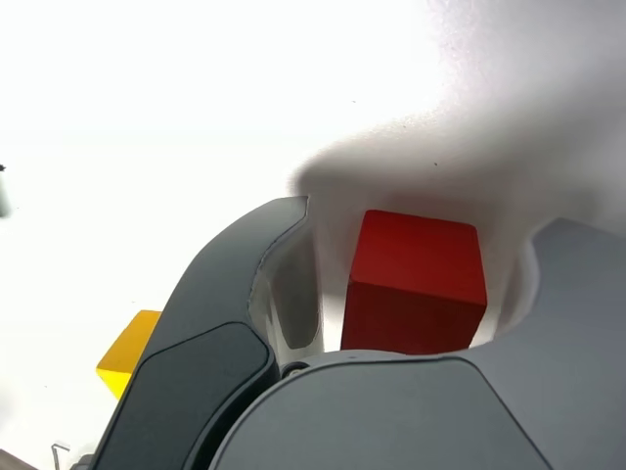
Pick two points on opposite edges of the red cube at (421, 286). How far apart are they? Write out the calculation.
Actual span: about 4.0 cm
Edges: (350, 278), (486, 294)
Span in pixels = sqrt((486 - 350)^2 + (294 - 278)^2) = 137 px
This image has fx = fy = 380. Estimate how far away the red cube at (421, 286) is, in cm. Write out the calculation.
Depth = focal length * actual span / span in pixels = 380 * 4.0 / 137 = 11.1 cm
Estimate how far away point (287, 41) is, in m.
0.12
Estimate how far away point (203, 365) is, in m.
0.07
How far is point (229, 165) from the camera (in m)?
0.15
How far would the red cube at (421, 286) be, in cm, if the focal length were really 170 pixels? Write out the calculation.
Depth = focal length * actual span / span in pixels = 170 * 4.0 / 137 = 5.0 cm
